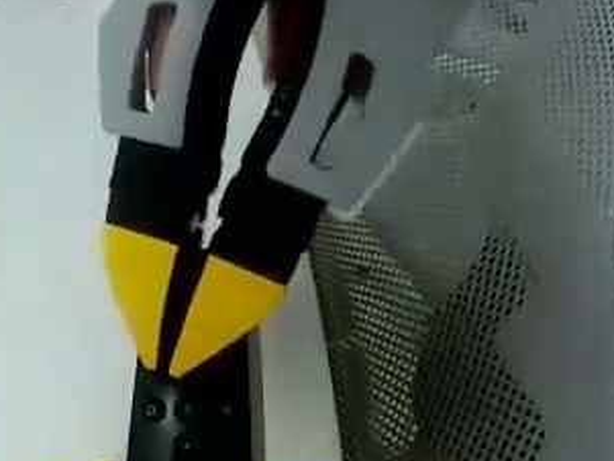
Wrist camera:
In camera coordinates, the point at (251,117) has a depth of eleven inches.
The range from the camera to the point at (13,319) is five inches.
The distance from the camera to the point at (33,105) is ten inches.
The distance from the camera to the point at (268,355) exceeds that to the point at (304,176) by two inches.
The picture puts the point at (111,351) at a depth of six inches.
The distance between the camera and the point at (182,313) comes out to five inches.
